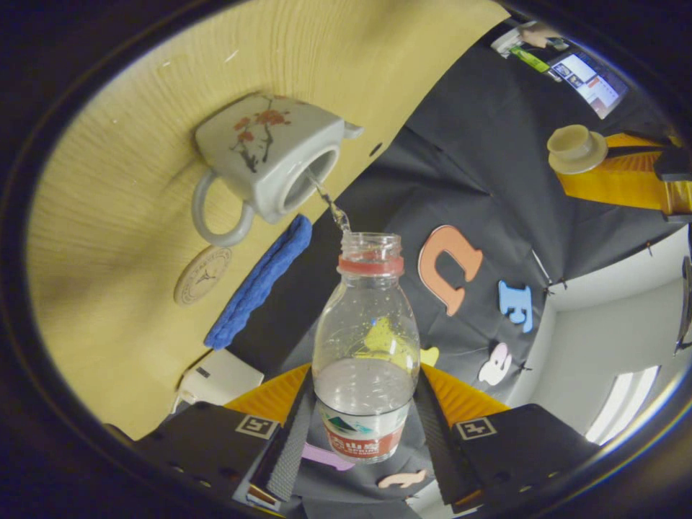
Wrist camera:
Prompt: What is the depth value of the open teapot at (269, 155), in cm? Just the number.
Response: 8.6

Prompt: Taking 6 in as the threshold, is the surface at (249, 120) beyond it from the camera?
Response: no

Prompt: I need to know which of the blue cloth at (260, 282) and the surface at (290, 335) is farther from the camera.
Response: surface at (290, 335)

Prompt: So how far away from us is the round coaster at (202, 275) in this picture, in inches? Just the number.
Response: 8.3

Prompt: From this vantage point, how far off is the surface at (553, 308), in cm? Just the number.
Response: 167.4

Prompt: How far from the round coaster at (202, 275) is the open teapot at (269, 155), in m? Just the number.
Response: 0.186

